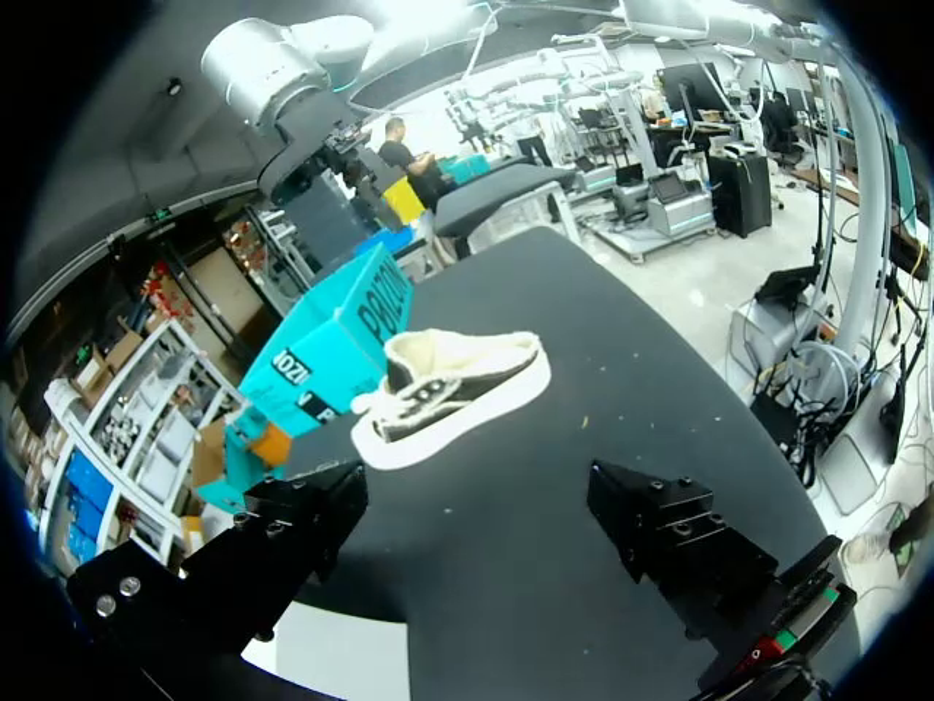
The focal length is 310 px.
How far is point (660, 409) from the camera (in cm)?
26.1
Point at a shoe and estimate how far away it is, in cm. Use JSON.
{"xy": [448, 383], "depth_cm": 30.7}
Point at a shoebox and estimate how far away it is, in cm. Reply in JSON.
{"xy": [323, 358], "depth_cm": 44.0}
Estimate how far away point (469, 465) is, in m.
0.32
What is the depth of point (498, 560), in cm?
23.0
